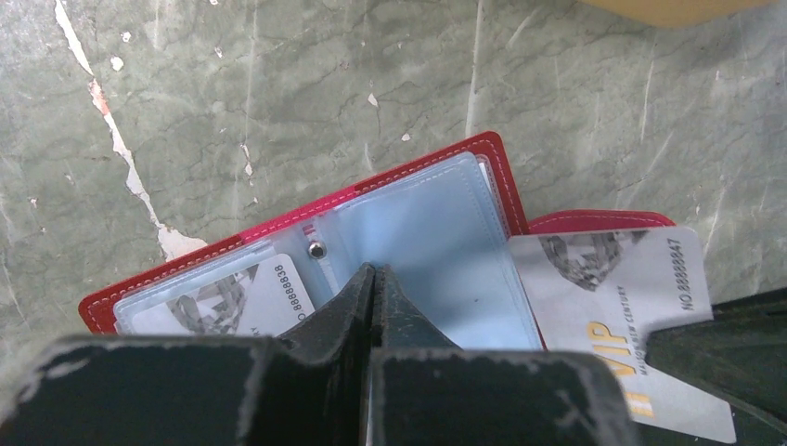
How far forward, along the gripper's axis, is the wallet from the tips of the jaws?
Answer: 0.013 metres.
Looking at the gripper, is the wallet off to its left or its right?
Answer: Right.
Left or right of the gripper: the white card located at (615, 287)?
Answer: Right.
